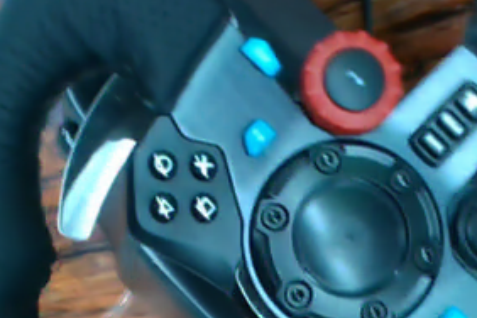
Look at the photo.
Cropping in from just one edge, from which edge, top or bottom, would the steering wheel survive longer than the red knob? bottom
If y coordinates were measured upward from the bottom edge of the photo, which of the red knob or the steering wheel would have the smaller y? the red knob
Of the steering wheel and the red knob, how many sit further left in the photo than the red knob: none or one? one
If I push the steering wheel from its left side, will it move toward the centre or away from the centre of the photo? toward the centre
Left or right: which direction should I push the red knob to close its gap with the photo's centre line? left
